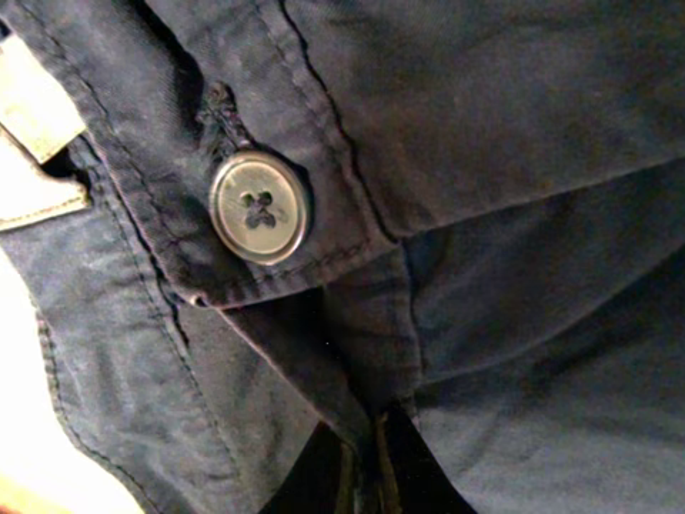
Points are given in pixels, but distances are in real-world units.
How much is the distance from the spot at (391,273) to the spot at (29,227)? A rough figure will do. Answer: about 3 inches
Tell me the distance between the camera and the spot at (29,227). A rough figure will do. Answer: about 4 inches
i need the depth for the spot at (353,390)
A rough figure will do. Answer: about 4 inches
quick check: the spot at (66,110) or the spot at (9,289) closer to cam? Answer: the spot at (66,110)
Is distance camera to the spot at (391,273) smaller than 2 inches? Answer yes or no. Answer: no
camera to the spot at (397,299) distance pls
A rough figure will do. Answer: about 4 inches
